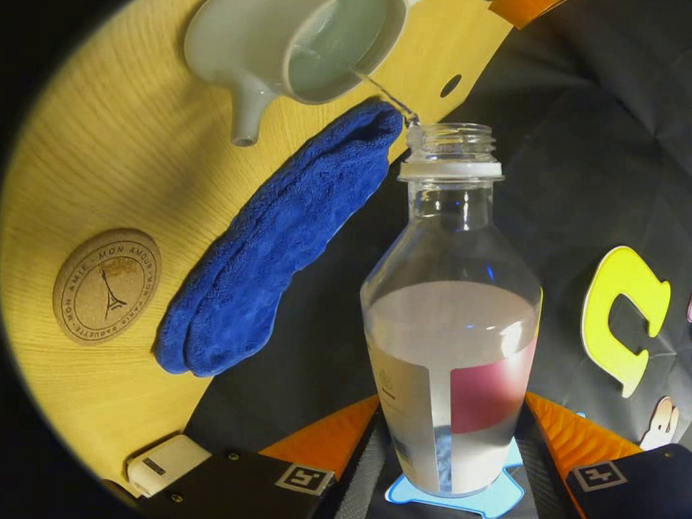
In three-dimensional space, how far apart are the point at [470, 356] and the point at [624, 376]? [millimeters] approximately 621 mm
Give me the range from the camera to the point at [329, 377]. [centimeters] approximately 41.1 cm
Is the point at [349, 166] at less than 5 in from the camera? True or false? false
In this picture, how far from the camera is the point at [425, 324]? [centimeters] approximately 7.3 cm
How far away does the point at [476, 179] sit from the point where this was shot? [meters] approximately 0.074 m
